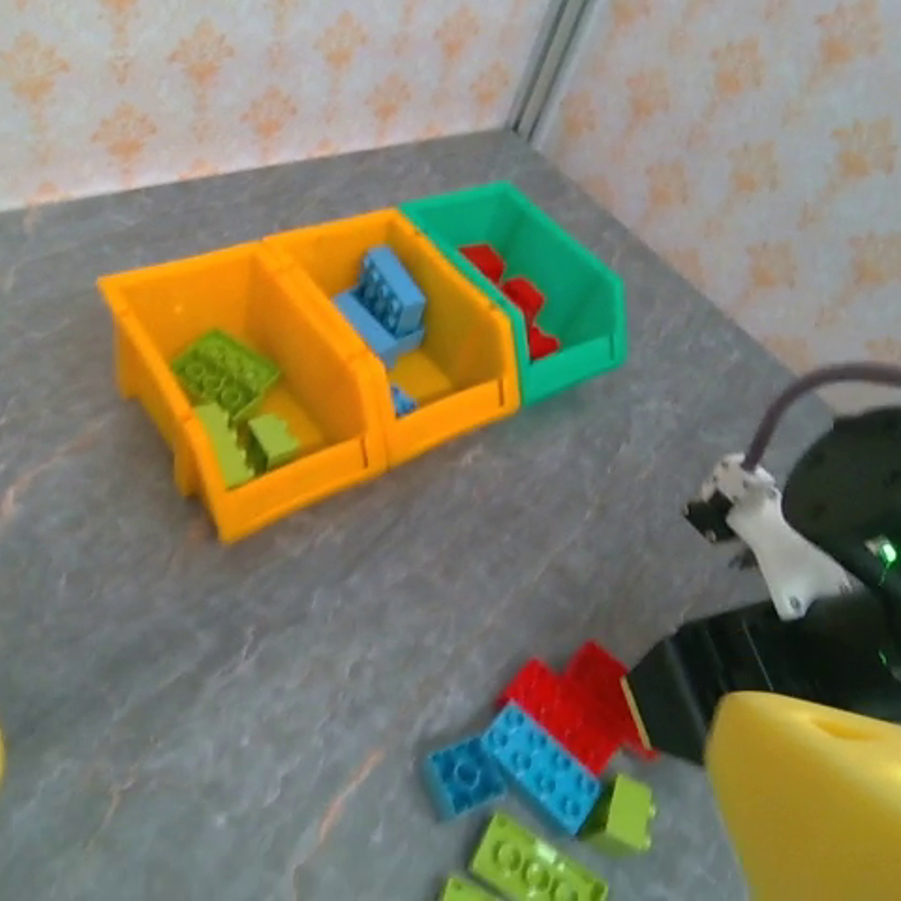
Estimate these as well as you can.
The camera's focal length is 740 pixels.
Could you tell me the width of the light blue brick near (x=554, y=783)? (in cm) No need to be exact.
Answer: 3 centimetres
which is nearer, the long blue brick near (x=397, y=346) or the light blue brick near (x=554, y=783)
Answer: the light blue brick
